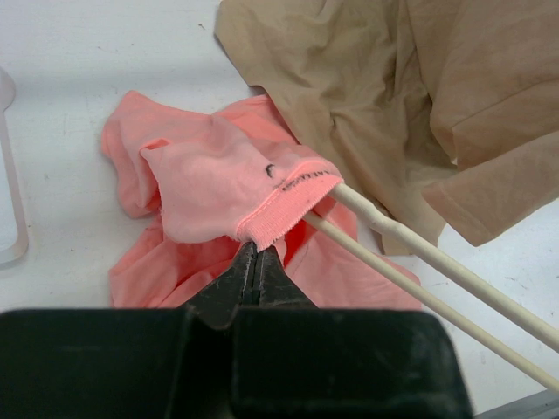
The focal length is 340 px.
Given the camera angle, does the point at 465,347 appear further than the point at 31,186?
Yes

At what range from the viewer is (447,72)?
35.8 centimetres

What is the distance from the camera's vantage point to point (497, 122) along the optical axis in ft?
0.990

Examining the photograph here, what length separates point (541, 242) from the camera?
0.487 metres

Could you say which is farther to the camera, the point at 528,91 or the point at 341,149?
the point at 341,149

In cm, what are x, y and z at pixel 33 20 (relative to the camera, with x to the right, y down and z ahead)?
(-27.1, -21.8, 38.4)

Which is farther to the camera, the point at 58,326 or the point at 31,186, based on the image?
the point at 31,186

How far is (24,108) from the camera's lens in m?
0.361

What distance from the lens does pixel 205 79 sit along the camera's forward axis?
0.419 m

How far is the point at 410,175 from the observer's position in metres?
0.454

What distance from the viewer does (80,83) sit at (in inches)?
15.00

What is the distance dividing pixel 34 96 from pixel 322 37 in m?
0.347

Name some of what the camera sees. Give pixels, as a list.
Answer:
- hanger bars (410, 238)

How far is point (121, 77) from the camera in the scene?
39.4 cm

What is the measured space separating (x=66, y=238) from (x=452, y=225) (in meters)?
0.373

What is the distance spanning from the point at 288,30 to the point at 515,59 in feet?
0.833

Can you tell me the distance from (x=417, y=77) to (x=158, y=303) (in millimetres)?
433

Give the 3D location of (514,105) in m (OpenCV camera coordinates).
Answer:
(0.201, -0.090, 0.282)
